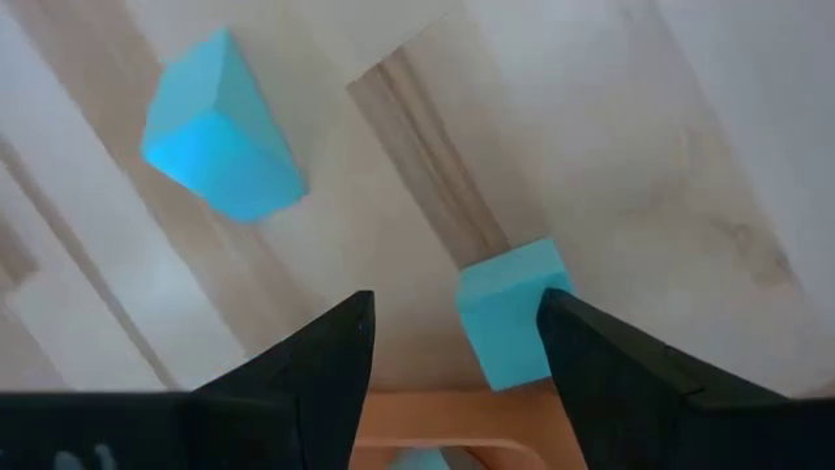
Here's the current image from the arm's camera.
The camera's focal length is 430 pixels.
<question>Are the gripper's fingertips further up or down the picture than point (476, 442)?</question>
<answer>up</answer>
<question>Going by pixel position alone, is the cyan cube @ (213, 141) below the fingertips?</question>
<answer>no</answer>
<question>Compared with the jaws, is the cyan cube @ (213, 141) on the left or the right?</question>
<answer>left</answer>
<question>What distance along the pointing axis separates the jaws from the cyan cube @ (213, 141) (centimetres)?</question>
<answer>1.7 centimetres</answer>
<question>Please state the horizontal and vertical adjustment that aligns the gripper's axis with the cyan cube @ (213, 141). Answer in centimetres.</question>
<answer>left by 6.6 centimetres, up by 4.1 centimetres</answer>
